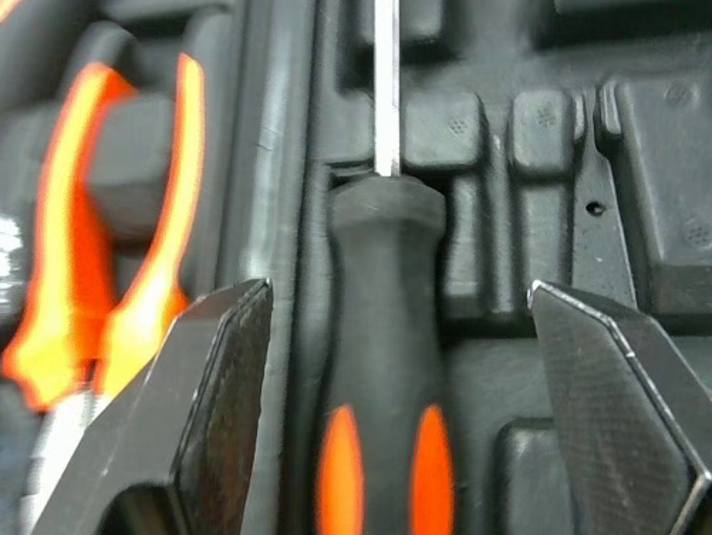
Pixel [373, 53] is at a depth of 13.4 cm.
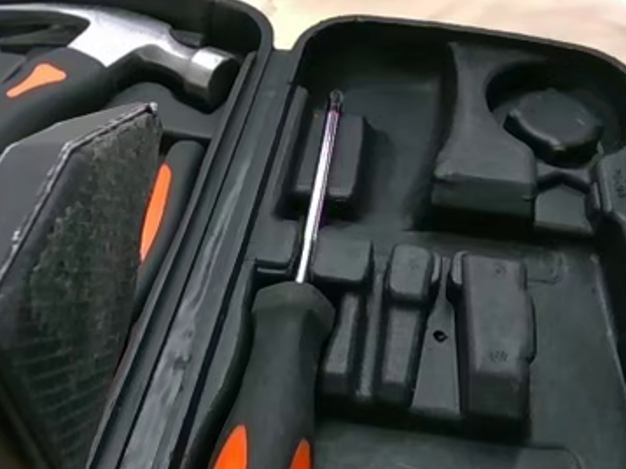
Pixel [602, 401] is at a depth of 19.7 cm.
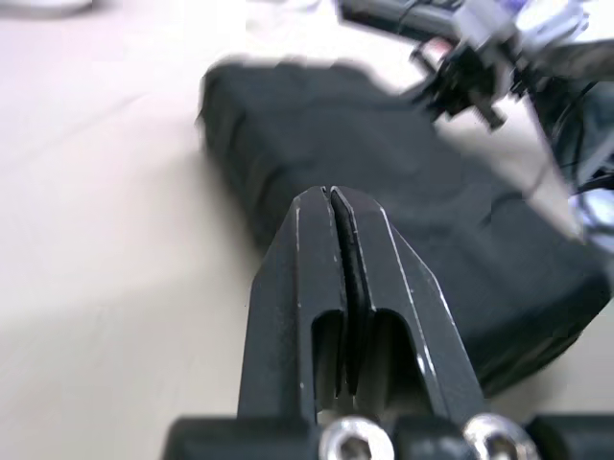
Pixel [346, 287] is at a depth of 6.5 cm.
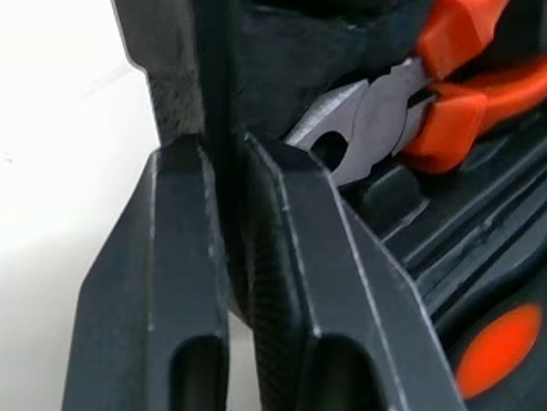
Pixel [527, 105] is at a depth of 14.7 cm.
